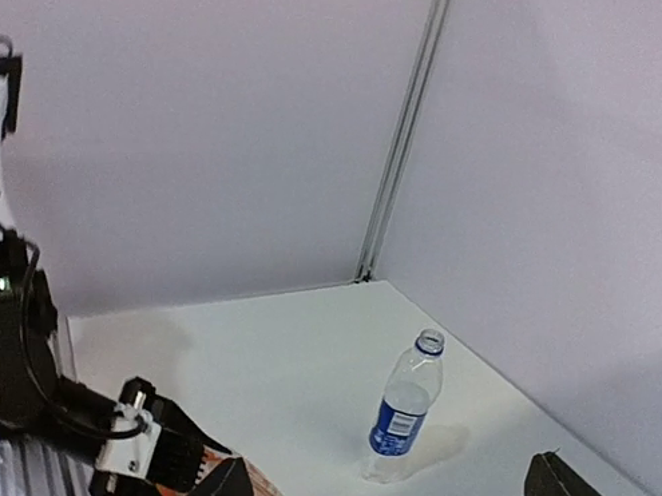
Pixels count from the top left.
what depth is the blue-labelled bottle near (x=412, y=389) at
Measure in cm. Round it. -> It's about 47 centimeters away.
Set the gripper width for the blue-labelled bottle near (x=412, y=389): how wide is it, in cm? Round it. -> 5 centimeters wide.
